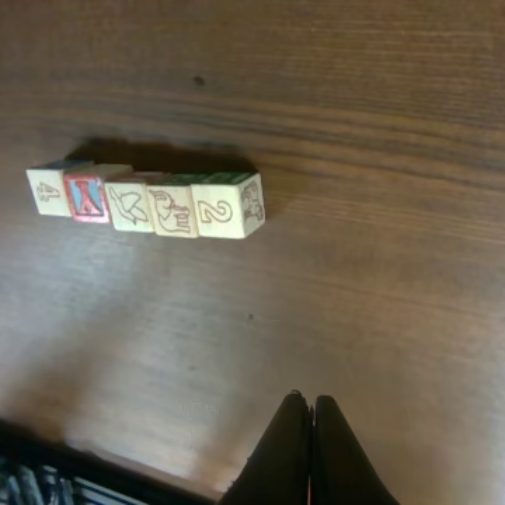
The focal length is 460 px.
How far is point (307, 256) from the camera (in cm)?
27.5
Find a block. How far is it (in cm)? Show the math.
Pixel: (229, 201)
Opposite edges: (196, 209), (263, 202)
Size in pixels = √((263 − 196)² + (209 − 202)²) = 67 px
Actual size ≈ 3.8 cm
Distance = focal length × actual size / size in pixels = 460 × 3.8 / 67 = 26.1 cm
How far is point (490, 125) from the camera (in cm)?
21.3
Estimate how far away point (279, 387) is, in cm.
32.6
